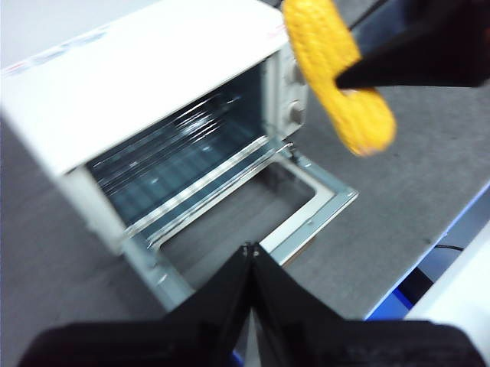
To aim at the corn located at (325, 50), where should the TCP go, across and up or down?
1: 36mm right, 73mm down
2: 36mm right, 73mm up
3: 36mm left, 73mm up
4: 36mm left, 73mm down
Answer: 2
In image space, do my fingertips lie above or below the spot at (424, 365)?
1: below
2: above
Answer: 2
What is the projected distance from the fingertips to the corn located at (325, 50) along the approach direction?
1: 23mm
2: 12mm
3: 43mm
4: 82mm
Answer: 4
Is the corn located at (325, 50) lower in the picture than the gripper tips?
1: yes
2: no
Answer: 2
